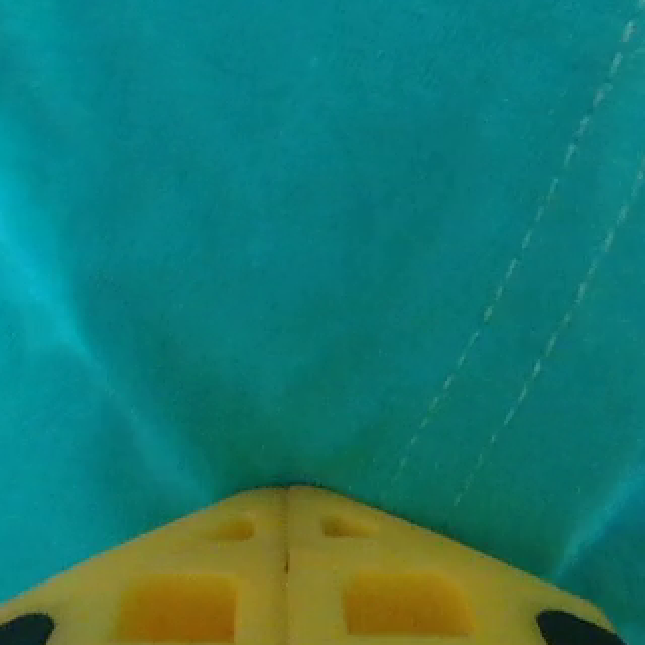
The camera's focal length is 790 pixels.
(1) The teal cloth at (418,134): left or right of the hand?
Solution: right
(2) Which direction along the image's vertical axis must the gripper shift to point at the teal cloth at (418,134)?
Solution: up
